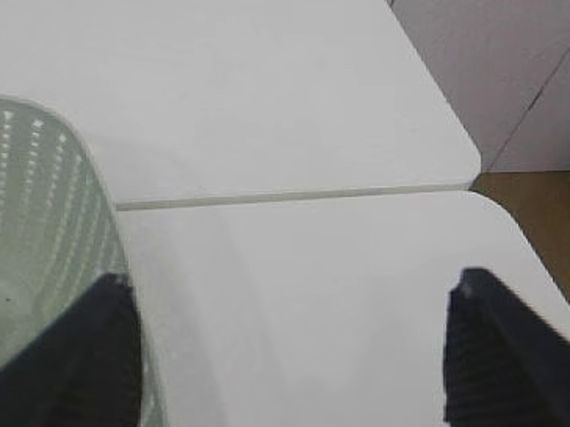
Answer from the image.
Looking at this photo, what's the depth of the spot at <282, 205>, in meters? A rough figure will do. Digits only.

0.42

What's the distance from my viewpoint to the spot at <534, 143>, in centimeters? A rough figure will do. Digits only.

150

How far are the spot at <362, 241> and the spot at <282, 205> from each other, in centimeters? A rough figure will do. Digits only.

5

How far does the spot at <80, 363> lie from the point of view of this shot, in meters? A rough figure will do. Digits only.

0.09

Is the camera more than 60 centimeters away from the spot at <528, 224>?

yep

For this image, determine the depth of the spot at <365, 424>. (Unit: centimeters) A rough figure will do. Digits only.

35

